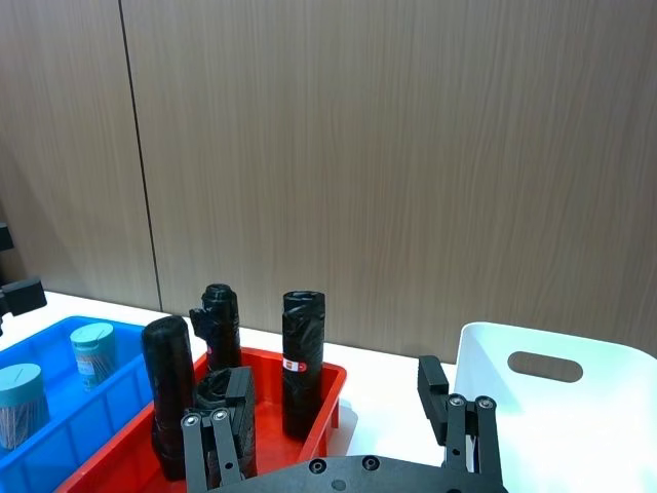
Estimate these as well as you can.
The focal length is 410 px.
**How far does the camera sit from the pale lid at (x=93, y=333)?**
Approx. 50.4 cm.

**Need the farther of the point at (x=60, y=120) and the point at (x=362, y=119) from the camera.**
The point at (x=60, y=120).

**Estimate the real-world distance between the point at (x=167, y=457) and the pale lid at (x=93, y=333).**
Approx. 20.8 cm.

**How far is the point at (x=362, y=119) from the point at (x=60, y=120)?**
Approx. 52.7 cm.

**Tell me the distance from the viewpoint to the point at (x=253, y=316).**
Approx. 68.6 cm.

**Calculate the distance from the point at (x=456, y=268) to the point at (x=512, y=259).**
Approx. 7.3 cm.

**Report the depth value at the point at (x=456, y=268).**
Approx. 55.6 cm.

